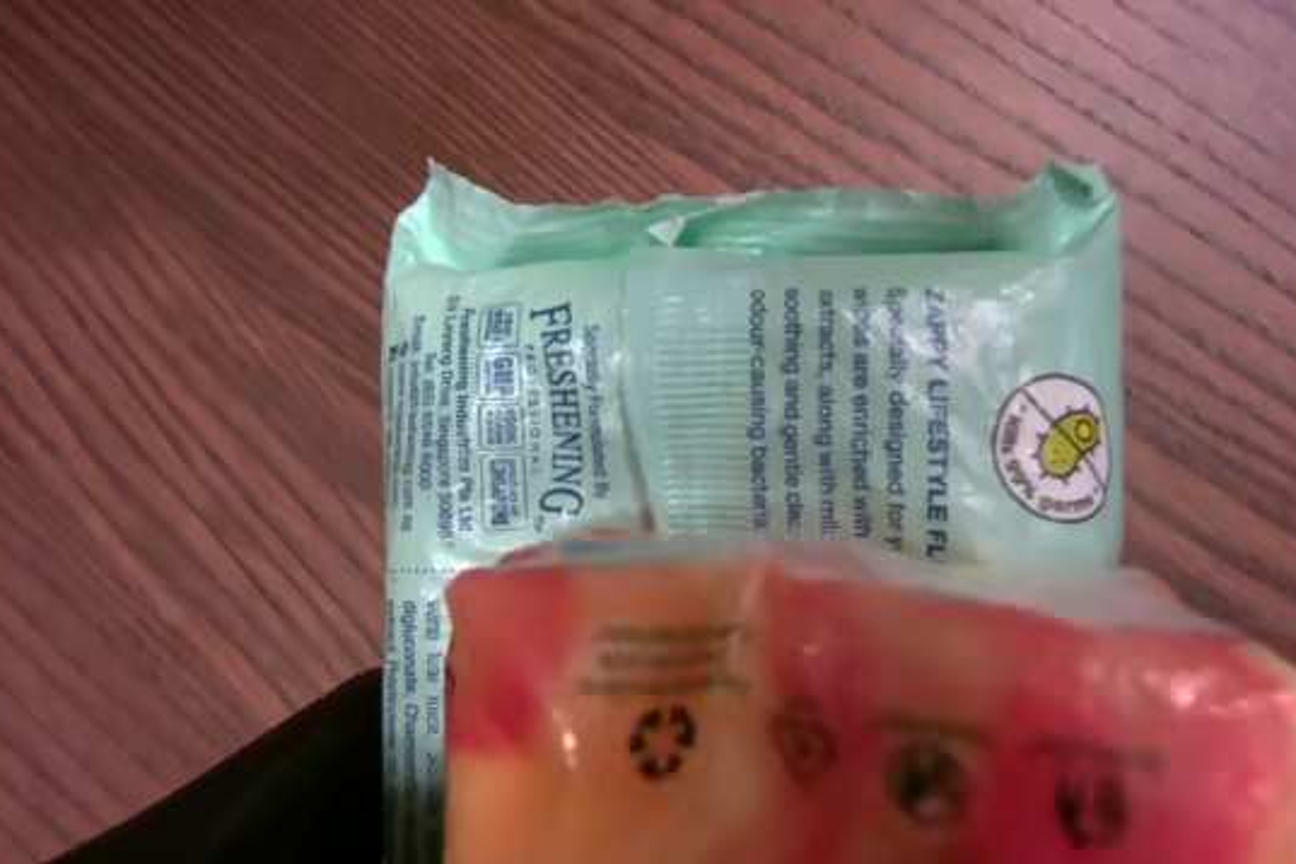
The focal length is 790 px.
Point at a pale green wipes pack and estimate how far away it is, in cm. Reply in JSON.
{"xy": [780, 363], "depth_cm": 7.0}
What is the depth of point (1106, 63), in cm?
17.0
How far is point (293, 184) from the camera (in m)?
0.19
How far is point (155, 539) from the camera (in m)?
0.19
